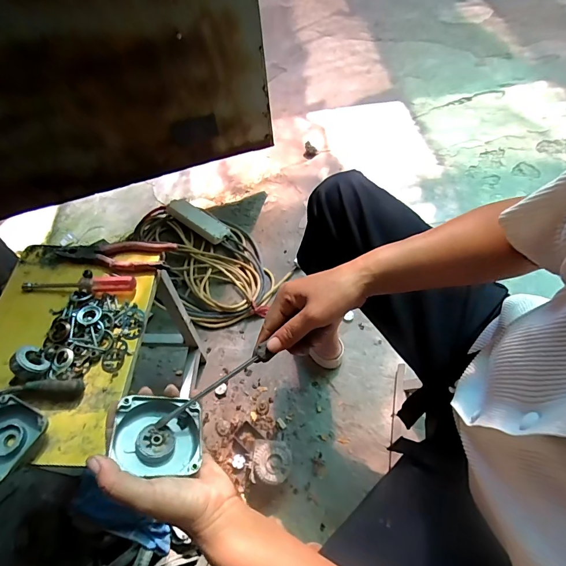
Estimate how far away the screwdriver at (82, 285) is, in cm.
55.7
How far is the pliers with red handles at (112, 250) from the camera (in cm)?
58.7
